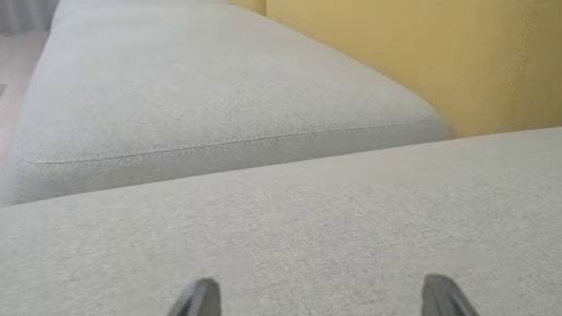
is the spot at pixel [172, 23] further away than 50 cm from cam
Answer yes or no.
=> yes
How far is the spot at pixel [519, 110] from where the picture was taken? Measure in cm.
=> 64.9 cm
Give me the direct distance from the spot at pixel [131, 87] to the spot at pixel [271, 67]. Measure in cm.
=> 20.1 cm
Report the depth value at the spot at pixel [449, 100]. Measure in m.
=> 0.733 m
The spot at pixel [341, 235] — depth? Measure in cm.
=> 29.4 cm
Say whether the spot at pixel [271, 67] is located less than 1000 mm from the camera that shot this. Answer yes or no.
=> yes
